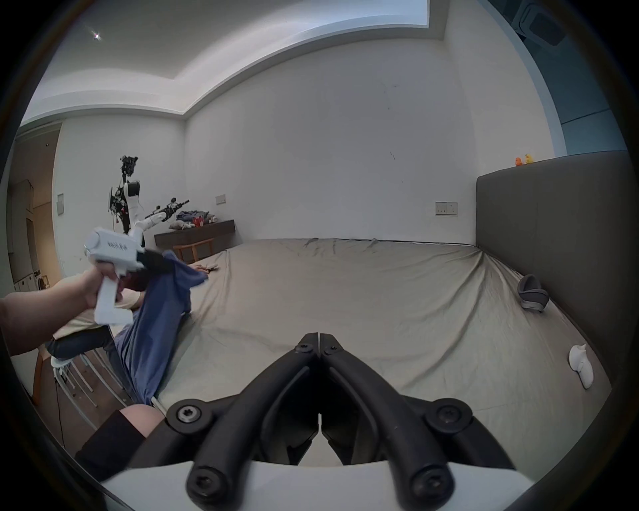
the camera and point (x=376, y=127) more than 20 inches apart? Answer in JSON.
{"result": true}

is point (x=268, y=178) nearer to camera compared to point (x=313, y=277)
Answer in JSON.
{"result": false}

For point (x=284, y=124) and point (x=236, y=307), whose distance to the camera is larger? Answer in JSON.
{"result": "point (x=284, y=124)"}

